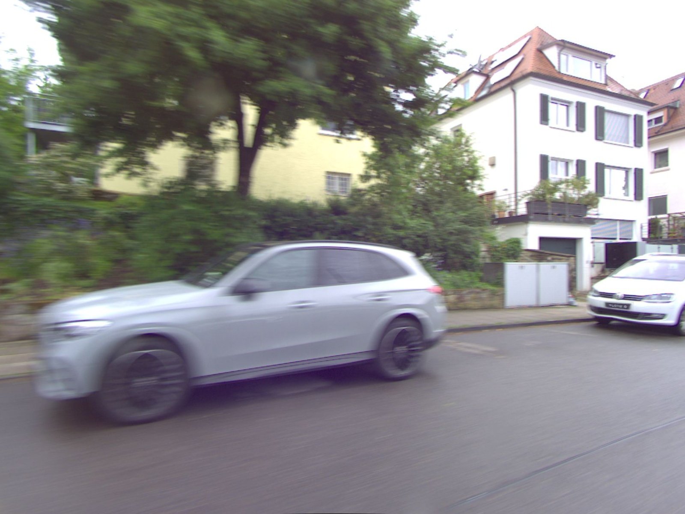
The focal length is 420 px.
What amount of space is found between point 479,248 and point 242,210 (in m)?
8.35

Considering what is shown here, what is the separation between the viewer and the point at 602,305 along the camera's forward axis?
9340 mm

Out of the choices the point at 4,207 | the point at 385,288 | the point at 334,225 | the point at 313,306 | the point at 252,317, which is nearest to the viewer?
the point at 252,317

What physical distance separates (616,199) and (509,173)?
6.92 meters

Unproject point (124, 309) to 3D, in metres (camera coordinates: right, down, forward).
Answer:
(-1.88, 0.44, 3.61)

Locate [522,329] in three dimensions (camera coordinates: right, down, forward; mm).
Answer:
(3509, 1356, 8264)

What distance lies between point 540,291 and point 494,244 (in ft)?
6.89

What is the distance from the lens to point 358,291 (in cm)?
483

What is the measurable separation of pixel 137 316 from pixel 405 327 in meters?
3.07

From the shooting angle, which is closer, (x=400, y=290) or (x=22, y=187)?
(x=400, y=290)

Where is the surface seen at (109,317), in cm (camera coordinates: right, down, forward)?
(-198, 50, 357)

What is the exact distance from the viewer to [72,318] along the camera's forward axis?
3.67 metres

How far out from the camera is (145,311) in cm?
369

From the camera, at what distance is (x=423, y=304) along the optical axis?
5.35 metres

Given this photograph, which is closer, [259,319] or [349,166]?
[259,319]

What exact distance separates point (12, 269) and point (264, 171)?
9.20 metres

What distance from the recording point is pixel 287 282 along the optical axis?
4.49m

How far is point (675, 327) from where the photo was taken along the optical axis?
8829mm

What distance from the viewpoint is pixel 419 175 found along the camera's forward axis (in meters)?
16.3

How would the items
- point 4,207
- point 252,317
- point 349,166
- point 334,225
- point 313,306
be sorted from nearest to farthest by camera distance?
point 252,317 < point 313,306 < point 4,207 < point 334,225 < point 349,166

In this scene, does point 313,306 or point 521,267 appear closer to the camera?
point 313,306

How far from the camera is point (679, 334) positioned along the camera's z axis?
844 cm

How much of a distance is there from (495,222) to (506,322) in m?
9.90
